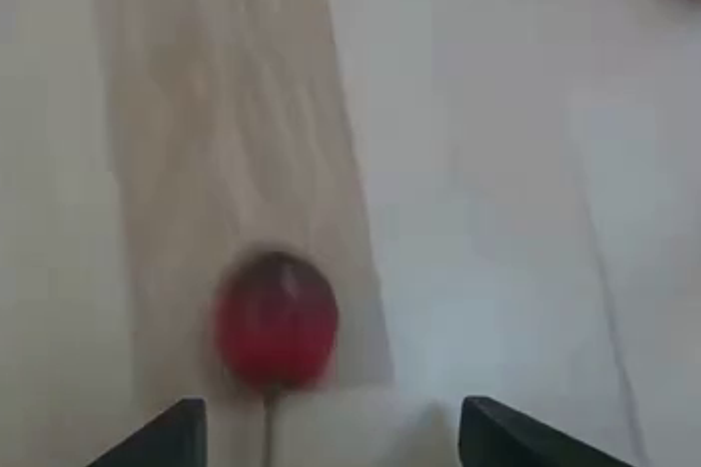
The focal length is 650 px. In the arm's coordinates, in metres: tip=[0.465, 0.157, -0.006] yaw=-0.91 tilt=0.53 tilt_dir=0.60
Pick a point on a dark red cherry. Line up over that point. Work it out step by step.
Dark red cherry: pixel (276, 322)
Where the gripper would land: (332, 420)
Error right in the image ≈ -0.011 m
Error up in the image ≈ 0.017 m
Image right, in the arm's axes = (cos(yaw), sin(yaw)) = (cos(-0.91), sin(-0.91)) = (0.614, -0.790)
Image up, in the arm's axes = (-sin(yaw), cos(yaw)) = (0.790, 0.614)
Move = error right × image right + error up × image up = -0.011 × (0.614, -0.790) + 0.017 × (0.790, 0.614) = (0.007, 0.019) m
New position = tip + move = (0.465, 0.157) + (0.007, 0.019) = (0.472, 0.176) m
Length of the move = √(0.007² + 0.019²) = 0.02025 m
Already lined up (within 0.02 m)? 0.02025 ≥ 0.02, so no
